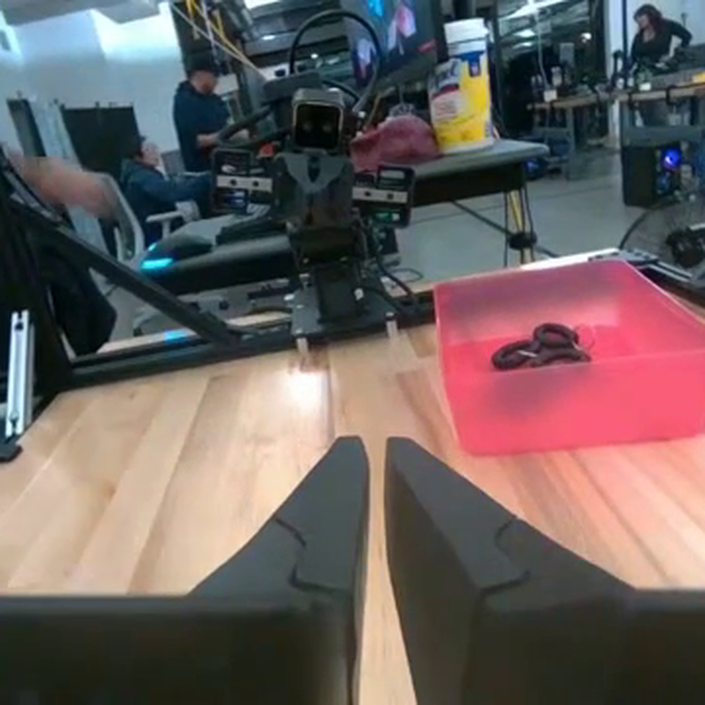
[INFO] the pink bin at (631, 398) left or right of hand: right
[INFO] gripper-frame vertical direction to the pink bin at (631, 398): down
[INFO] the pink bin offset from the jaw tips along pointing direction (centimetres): 29.6
